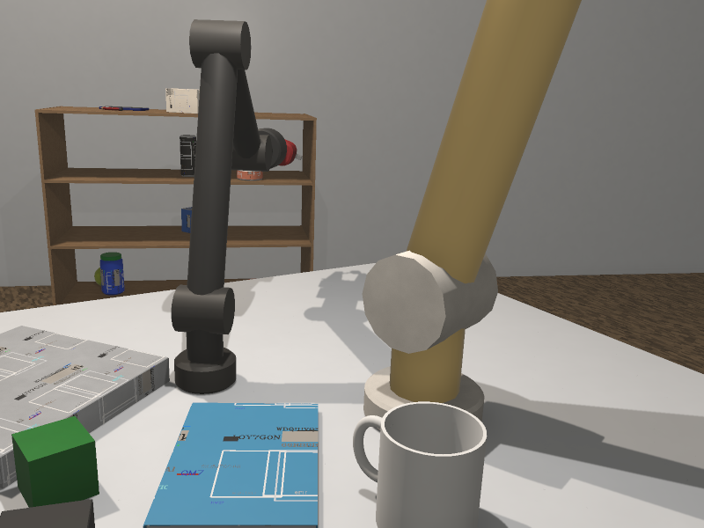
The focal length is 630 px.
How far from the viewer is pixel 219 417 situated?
0.694 m

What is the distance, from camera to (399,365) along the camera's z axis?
69.6 cm

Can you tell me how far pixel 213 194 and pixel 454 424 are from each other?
0.392 metres

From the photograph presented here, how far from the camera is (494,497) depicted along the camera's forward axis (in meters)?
0.590

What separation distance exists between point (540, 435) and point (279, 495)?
1.009 feet

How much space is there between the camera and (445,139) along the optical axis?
0.616m

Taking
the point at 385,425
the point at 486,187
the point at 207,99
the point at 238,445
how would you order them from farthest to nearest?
the point at 207,99, the point at 238,445, the point at 486,187, the point at 385,425

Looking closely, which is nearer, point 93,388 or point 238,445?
point 238,445

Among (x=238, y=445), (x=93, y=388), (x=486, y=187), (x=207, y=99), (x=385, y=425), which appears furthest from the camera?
(x=207, y=99)

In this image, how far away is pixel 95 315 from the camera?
3.300ft

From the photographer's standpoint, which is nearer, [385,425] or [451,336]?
[385,425]

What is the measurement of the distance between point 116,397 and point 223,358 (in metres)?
0.134

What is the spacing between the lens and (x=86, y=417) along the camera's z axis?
66.3cm

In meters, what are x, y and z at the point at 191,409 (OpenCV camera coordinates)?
(-0.180, 0.164, 0.709)

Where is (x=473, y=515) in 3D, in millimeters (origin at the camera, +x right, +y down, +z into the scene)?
(101, 208, 522)

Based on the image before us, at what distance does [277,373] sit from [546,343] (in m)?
0.417

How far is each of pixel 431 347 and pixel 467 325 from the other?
61 mm

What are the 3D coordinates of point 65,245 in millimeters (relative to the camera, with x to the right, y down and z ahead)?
(-903, -60, 1991)

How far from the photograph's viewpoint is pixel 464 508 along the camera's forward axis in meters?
0.508

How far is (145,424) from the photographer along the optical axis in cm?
69.2

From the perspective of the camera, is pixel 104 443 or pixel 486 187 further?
pixel 104 443

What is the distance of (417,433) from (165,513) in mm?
230

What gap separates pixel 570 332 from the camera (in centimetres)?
101.4
